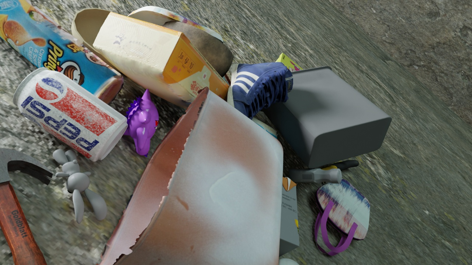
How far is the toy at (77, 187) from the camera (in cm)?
44.7
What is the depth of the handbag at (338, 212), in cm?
70.8
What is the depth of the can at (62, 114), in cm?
48.1
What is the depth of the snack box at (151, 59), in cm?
56.8
